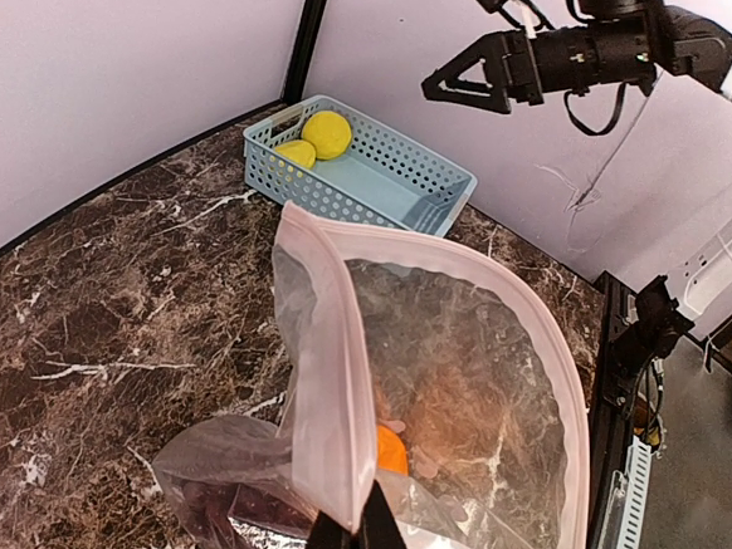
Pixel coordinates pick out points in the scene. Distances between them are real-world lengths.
Query: How much is the distance from the spot at pixel (x=287, y=372) to the spot at pixel (x=410, y=4)?
Result: The distance is about 0.632 metres.
Query: Is the spot at pixel (x=413, y=45) further away from the camera than the spot at pixel (x=491, y=72)? Reply YES or NO.
Result: YES
Query: How far into the scene is the spot at pixel (x=603, y=479), counting from the camera?
Result: About 0.437 metres from the camera.
Query: What is the true 3D distance from the spot at pixel (x=491, y=72) to the spot at pixel (x=435, y=84)?
Result: That's roughly 0.054 metres.
